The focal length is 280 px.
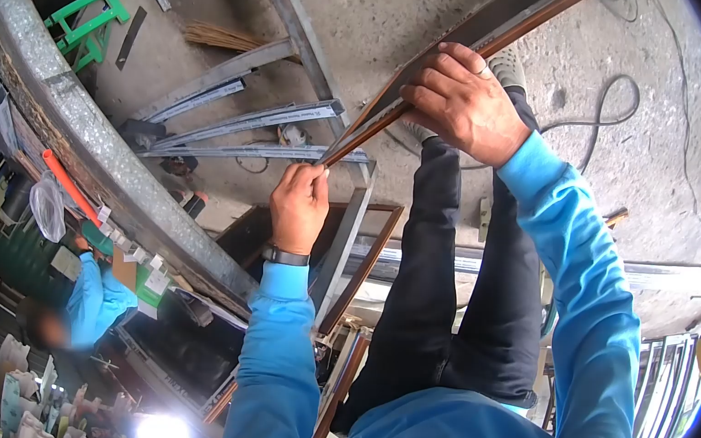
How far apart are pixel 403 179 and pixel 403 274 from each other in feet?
2.065

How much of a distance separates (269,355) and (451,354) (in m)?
0.317

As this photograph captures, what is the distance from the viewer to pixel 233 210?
2.030 m

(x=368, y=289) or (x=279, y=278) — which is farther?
(x=368, y=289)

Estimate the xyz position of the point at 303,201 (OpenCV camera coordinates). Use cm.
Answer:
(-6.4, -2.4, 37.7)

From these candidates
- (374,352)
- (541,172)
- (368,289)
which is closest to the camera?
(541,172)

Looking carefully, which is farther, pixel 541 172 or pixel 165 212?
pixel 165 212

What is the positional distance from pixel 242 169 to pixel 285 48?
917 millimetres

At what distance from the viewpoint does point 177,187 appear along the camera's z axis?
6.173ft

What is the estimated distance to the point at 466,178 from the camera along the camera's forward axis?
105.4 cm

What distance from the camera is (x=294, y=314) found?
0.388 m

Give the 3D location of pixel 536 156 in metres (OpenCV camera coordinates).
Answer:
(0.196, -0.062, 0.241)

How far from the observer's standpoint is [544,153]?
23.9 centimetres

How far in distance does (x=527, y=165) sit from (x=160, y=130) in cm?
174.9

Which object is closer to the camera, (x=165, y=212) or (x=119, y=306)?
(x=165, y=212)

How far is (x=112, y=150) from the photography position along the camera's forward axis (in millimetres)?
252

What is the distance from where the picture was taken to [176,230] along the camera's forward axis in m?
0.360

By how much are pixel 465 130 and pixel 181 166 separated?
1729 mm

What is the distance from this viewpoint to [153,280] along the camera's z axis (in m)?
0.551

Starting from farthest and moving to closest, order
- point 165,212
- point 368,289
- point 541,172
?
point 368,289
point 165,212
point 541,172

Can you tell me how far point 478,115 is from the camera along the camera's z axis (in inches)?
9.20

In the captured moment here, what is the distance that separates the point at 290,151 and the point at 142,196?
71.2cm

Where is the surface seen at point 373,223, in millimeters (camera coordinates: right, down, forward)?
(123, 23, 1489)
